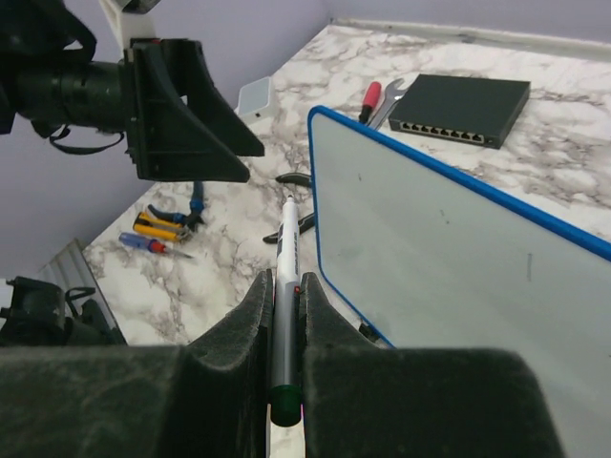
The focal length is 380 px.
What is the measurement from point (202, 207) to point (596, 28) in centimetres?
62.7

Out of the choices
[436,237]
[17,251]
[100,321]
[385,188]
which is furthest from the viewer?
[17,251]

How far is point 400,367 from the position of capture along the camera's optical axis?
0.036 m

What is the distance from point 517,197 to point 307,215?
259 millimetres

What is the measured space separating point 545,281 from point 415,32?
0.634m

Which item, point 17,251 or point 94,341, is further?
point 17,251

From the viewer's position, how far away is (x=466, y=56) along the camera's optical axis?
1.935 feet

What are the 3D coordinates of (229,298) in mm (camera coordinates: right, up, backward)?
(-106, -89, -504)

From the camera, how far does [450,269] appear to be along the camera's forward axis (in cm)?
25.3

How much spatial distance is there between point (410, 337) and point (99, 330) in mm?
460

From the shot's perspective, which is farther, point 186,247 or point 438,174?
point 186,247

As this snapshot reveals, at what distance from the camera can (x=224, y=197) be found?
628mm

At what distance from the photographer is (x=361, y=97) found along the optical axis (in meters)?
0.634

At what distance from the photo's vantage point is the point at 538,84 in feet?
1.644

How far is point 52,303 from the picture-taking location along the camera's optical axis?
46.2cm

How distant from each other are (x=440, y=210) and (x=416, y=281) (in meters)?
0.076

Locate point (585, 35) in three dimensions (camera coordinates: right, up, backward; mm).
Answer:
(387, 274, -517)

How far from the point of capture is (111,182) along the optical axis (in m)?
0.728

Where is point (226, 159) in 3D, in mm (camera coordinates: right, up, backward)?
(-66, 58, -301)

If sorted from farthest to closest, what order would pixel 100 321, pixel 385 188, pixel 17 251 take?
1. pixel 17 251
2. pixel 100 321
3. pixel 385 188

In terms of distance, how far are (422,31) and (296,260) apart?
678 mm

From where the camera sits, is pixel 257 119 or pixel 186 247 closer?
pixel 186 247

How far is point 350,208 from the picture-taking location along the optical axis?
327 millimetres
